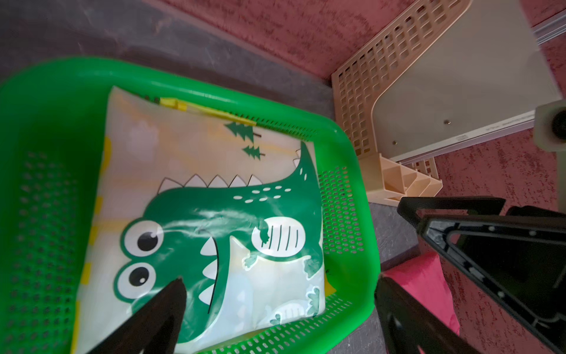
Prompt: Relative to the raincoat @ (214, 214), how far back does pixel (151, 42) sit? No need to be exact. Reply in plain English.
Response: Pixel (151, 42) is more remote from the camera than the raincoat @ (214, 214) by 10 centimeters.

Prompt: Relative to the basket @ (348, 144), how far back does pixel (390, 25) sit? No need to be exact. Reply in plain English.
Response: Pixel (390, 25) is more remote from the camera than the basket @ (348, 144) by 8 centimeters.

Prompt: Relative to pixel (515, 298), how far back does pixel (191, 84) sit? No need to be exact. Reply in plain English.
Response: Pixel (191, 84) is more remote from the camera than pixel (515, 298) by 8 centimeters.

